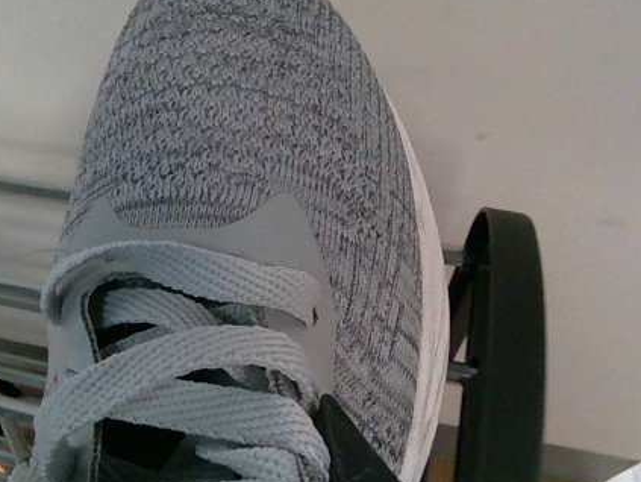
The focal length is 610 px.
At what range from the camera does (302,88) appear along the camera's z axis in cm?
13.7

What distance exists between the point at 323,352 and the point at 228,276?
24mm

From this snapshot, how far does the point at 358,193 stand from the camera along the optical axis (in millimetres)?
129

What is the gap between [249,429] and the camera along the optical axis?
2.86 inches

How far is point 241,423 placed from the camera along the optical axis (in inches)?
2.88

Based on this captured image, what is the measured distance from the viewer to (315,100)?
13.7cm

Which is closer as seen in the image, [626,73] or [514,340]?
[514,340]

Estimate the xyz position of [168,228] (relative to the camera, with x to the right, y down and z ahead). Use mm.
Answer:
(-27, -2, 107)

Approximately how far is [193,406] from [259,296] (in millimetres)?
20

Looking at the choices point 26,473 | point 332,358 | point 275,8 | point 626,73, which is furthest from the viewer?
point 626,73

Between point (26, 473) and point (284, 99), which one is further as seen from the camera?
point (284, 99)

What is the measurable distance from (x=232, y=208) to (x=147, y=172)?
2.0cm

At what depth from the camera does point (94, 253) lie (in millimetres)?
86

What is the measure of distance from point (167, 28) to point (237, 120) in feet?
0.132

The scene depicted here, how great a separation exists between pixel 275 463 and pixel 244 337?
1.7 cm

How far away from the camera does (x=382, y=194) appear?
13.5cm

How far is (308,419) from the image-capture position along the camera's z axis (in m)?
0.075

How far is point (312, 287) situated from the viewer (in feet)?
0.316

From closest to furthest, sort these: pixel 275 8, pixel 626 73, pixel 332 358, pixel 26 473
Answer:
pixel 26 473, pixel 332 358, pixel 275 8, pixel 626 73

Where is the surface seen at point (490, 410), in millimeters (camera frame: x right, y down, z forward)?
(44, 45, 162)

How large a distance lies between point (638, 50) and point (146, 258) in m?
0.203

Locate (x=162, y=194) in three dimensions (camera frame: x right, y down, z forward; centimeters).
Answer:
(-3.0, -0.9, 11.2)

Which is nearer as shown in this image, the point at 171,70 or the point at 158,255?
the point at 158,255
